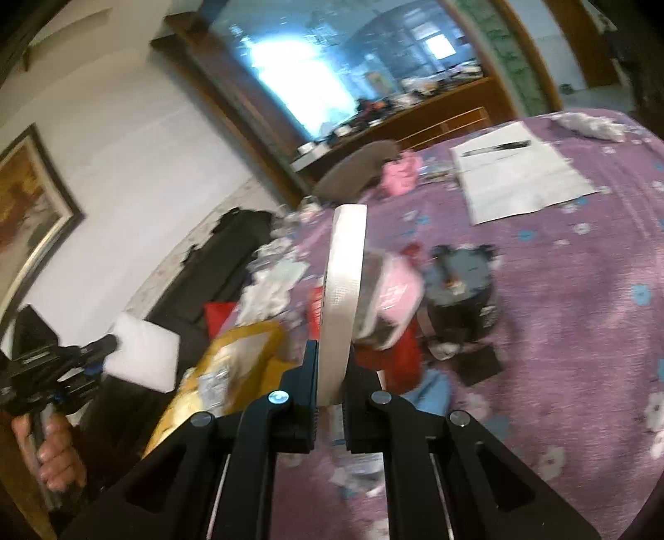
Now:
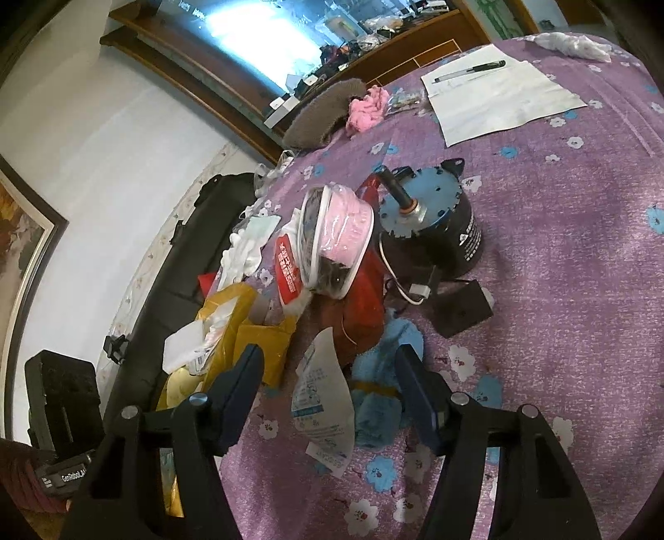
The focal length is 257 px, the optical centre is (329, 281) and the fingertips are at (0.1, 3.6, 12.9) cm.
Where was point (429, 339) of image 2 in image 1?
[454, 387]
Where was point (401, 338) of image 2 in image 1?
[434, 385]
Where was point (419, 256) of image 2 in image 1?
[450, 321]
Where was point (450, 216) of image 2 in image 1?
[481, 293]
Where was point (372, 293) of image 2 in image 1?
[412, 347]
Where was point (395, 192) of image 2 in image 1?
[440, 268]
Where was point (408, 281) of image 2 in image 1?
[440, 340]
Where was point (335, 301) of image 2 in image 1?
[374, 351]
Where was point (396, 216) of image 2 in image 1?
[438, 288]
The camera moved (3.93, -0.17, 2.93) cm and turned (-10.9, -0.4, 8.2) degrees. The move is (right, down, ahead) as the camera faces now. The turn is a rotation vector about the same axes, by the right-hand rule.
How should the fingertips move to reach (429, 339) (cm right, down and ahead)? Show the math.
Match in image 1: (454, 387)
Lens distortion: too large to triangulate
Depth ≈ 13.8 cm
Right of the camera ≈ 5.8 cm
Down from the camera ≈ 3.4 cm
Offset = (right, down, depth) - fingertips = (5.8, 3.4, 13.8) - (0.1, 3.6, 12.9) = (5.7, -0.2, 0.9) cm
Between the fingers? no
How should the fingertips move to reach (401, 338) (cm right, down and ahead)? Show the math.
Match in image 1: (434, 385)
Lens distortion: too large to triangulate
Depth ≈ 13.1 cm
Right of the camera ≈ 3.9 cm
Down from the camera ≈ 3.1 cm
Offset = (right, down, depth) - fingertips = (3.9, 3.1, 13.1) - (0.1, 3.6, 12.9) = (3.8, -0.5, 0.2) cm
Between the fingers? maybe
